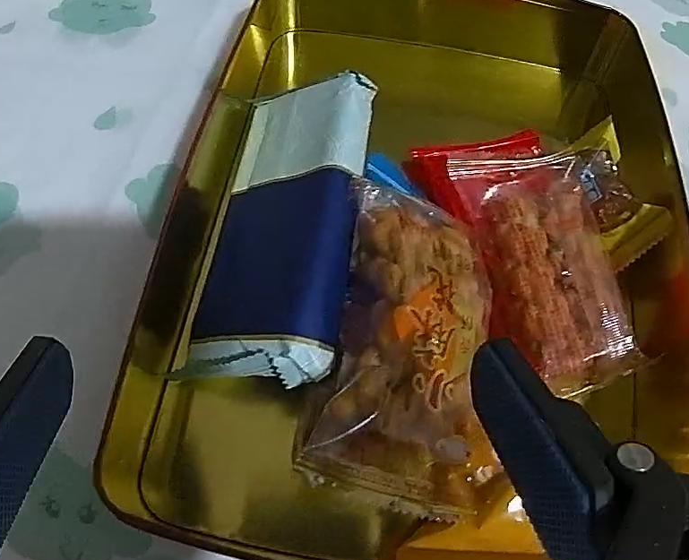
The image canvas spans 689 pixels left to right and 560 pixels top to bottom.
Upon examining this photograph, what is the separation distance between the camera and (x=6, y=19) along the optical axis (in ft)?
0.860

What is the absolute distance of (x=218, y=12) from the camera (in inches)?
10.47

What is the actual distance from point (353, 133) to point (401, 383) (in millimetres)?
89

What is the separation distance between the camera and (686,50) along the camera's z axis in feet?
0.914

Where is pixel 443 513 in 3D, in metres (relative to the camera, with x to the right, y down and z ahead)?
(0.029, 0.066, 0.144)

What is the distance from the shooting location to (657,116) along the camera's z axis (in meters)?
0.191

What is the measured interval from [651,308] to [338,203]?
0.414 feet

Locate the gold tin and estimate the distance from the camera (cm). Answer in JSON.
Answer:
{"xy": [669, 157], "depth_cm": 18.1}

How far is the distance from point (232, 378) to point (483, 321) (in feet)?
0.289

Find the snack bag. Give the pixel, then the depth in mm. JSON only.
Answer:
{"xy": [409, 353], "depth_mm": 145}

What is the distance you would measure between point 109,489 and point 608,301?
161 millimetres

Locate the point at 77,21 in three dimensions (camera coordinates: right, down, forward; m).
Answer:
(-0.150, -0.145, 0.262)

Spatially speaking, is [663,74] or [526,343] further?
[663,74]

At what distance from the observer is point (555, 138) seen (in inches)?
9.50

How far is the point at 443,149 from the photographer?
217 millimetres

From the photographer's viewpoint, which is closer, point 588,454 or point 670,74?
point 588,454

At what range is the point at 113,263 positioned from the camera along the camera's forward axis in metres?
0.204

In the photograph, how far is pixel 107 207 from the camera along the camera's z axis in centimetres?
21.4

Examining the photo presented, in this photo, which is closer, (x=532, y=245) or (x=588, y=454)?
(x=588, y=454)
